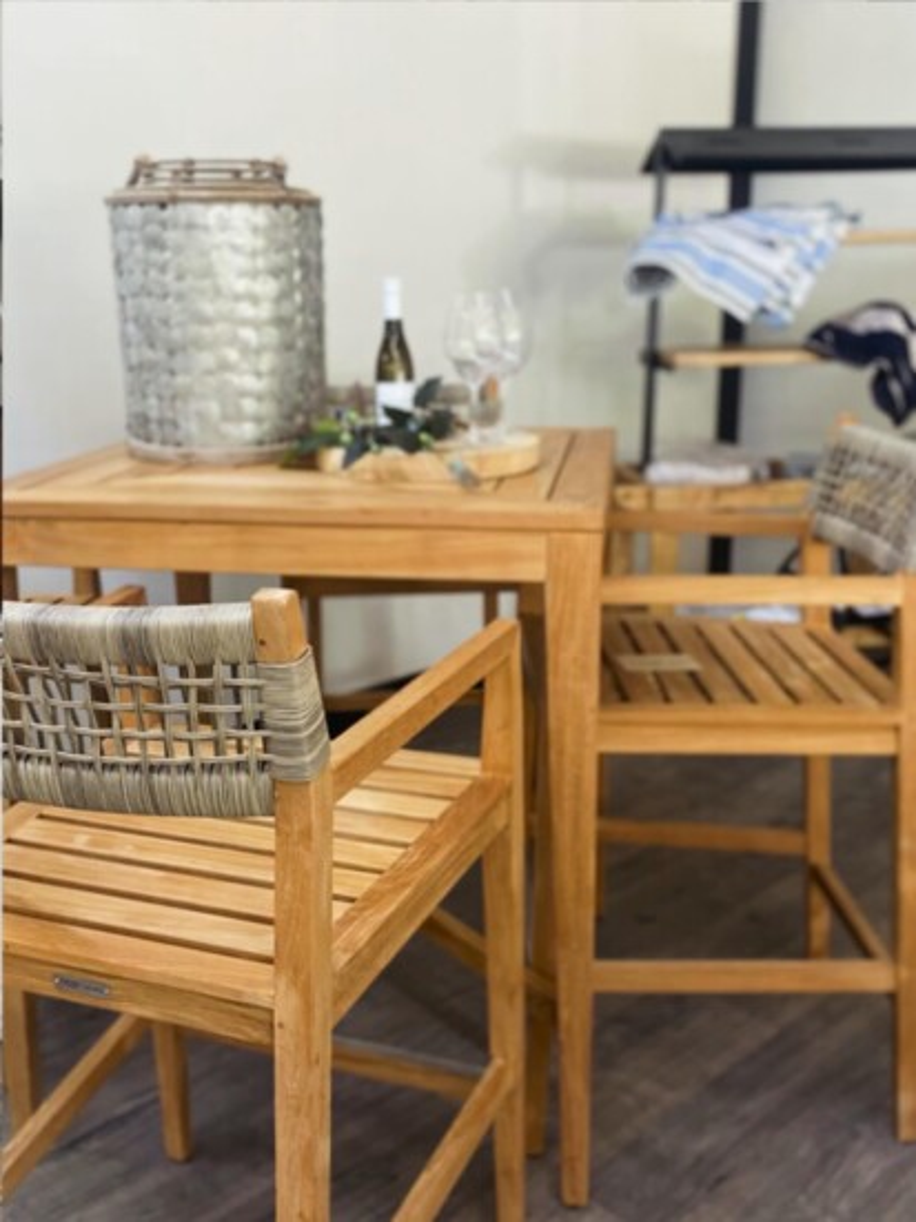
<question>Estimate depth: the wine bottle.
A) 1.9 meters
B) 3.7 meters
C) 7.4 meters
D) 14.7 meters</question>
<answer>B)</answer>
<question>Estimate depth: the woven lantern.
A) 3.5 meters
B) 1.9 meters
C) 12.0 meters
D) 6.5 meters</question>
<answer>A)</answer>
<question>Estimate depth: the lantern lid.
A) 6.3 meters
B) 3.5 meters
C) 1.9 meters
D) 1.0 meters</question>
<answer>B)</answer>
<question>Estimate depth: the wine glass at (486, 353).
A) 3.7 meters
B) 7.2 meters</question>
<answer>A)</answer>
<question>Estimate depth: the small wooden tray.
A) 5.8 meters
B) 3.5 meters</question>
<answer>B)</answer>
